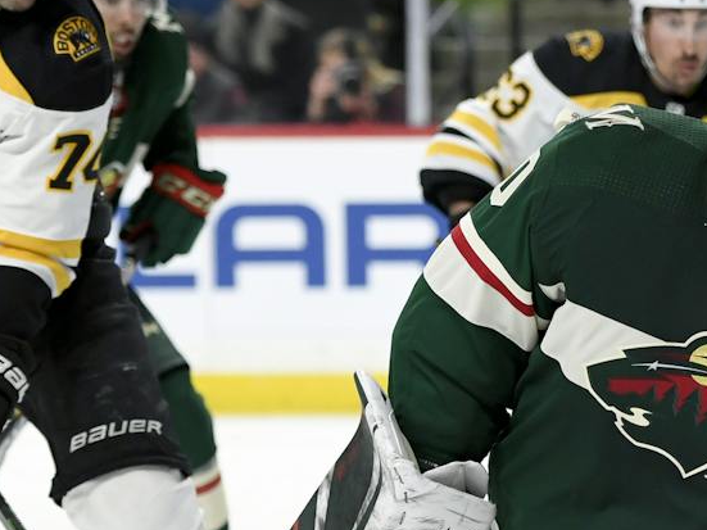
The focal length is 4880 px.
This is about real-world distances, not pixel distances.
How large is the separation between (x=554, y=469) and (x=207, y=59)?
10.0 metres

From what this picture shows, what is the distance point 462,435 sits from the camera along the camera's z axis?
529 centimetres

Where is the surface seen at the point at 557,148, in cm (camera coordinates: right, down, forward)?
(22, -13, 522)

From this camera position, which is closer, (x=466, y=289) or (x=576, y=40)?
(x=466, y=289)

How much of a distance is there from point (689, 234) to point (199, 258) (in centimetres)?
945

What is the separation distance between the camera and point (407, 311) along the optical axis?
5307 mm

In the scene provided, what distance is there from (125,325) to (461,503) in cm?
136

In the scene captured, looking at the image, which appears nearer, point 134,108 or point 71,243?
point 71,243

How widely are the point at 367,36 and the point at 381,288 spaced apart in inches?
42.6

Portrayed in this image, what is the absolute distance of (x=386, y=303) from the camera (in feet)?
47.5

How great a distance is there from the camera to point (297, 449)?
13326 millimetres

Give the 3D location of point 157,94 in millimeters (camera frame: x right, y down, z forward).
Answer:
(-328, -285, 8176)

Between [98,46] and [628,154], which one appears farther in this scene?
[98,46]

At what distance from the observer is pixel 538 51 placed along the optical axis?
29.0ft

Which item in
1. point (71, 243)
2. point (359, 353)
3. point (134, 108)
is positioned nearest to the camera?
point (71, 243)

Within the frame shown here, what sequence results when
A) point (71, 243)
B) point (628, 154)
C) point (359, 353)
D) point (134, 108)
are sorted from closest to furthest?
point (628, 154) → point (71, 243) → point (134, 108) → point (359, 353)

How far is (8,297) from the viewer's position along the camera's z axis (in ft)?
19.6

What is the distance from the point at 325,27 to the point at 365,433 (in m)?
10.2

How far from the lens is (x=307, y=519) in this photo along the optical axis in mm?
5406

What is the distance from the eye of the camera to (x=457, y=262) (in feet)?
17.2

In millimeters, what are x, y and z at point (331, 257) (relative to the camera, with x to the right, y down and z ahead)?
(-65, -23, 14541)

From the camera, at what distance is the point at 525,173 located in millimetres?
5232

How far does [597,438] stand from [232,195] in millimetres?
9414
